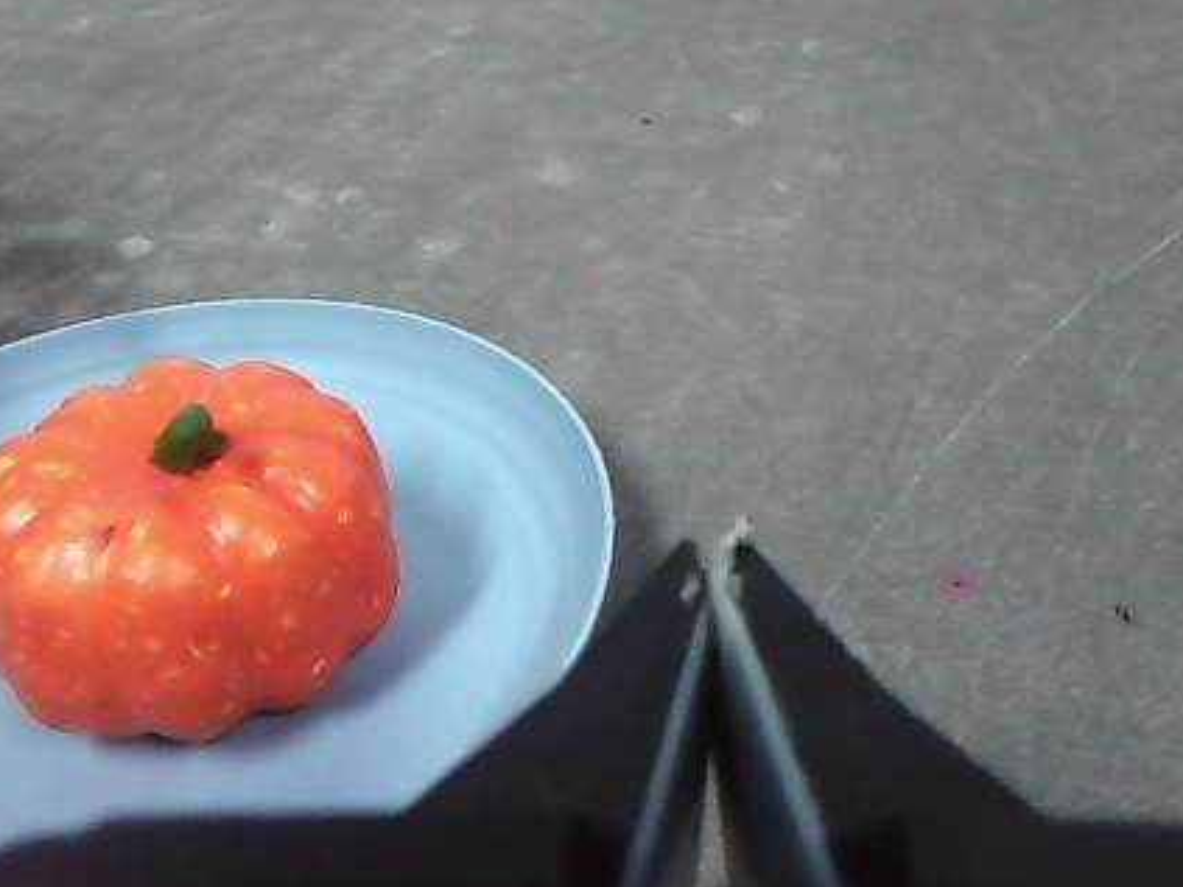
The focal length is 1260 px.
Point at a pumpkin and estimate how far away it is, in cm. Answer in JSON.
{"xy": [177, 547], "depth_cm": 22.7}
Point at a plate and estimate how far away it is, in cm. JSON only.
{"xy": [510, 474], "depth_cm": 31.7}
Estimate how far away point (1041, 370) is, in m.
0.365
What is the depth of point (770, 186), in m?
0.463
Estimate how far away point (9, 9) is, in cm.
61.7
